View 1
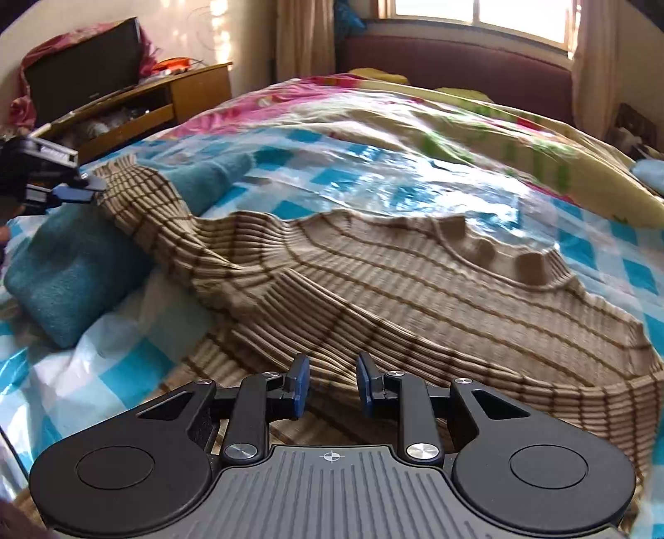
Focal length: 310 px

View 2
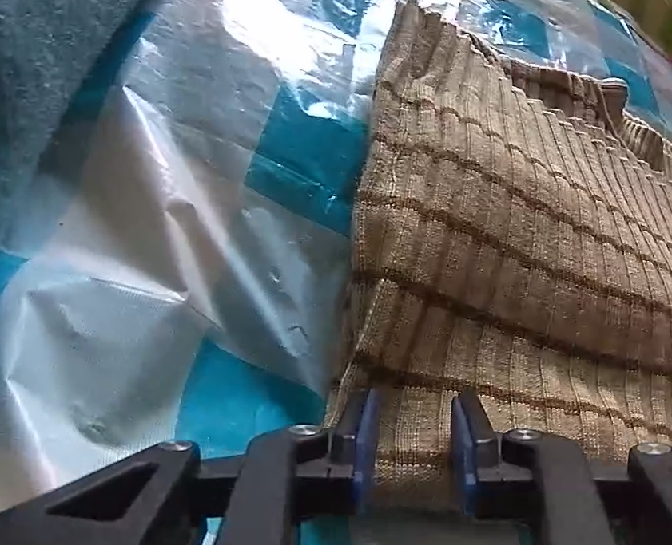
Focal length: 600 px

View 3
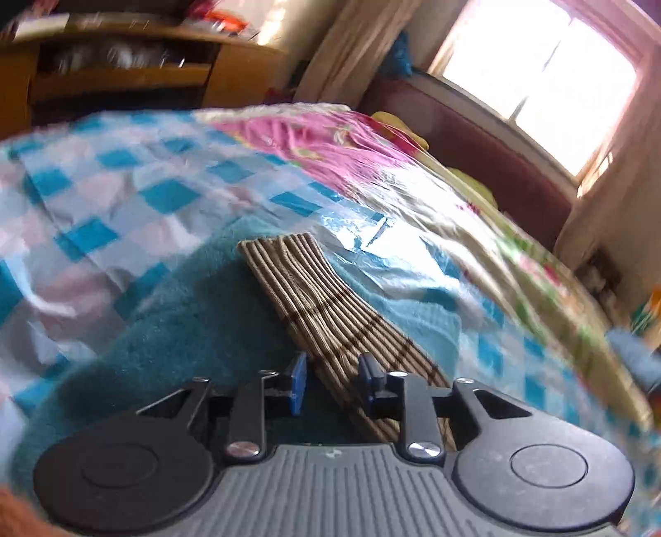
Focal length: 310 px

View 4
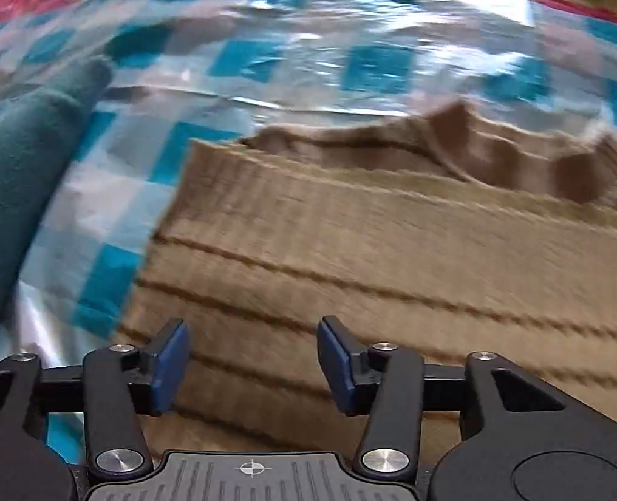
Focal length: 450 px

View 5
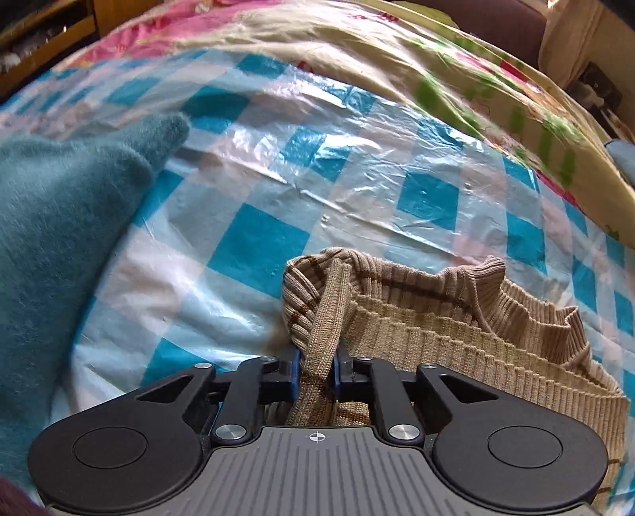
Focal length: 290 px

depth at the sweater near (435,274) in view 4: 22.8 cm
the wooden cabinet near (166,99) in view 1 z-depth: 101.0 cm
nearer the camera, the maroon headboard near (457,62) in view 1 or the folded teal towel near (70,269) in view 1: the folded teal towel
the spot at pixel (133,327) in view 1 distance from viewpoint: 22.0 cm
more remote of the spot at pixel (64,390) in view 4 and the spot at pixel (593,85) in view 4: the spot at pixel (593,85) in view 4
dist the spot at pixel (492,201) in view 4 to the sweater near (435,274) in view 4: 6.0 cm
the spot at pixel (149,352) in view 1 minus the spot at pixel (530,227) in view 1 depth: -10.4 cm
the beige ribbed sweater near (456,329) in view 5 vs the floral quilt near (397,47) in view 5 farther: the floral quilt
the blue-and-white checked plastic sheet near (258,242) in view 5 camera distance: 19.6 cm
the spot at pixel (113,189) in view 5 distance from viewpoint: 15.0 cm
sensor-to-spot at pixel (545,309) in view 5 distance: 19.5 cm
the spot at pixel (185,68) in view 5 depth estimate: 25.1 cm
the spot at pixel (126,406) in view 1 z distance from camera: 17.0 cm
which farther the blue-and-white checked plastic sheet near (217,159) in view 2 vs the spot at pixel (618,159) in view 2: the spot at pixel (618,159) in view 2
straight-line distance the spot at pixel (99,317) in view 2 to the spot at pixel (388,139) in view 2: 12.0 cm
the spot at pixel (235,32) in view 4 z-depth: 36.8 cm
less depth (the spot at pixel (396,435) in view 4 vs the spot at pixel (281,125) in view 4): the spot at pixel (396,435) in view 4
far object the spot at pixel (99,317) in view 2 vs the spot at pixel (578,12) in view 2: the spot at pixel (578,12) in view 2
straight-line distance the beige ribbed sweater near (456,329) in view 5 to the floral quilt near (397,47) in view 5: 45.1 cm
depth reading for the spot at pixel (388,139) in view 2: 20.9 cm
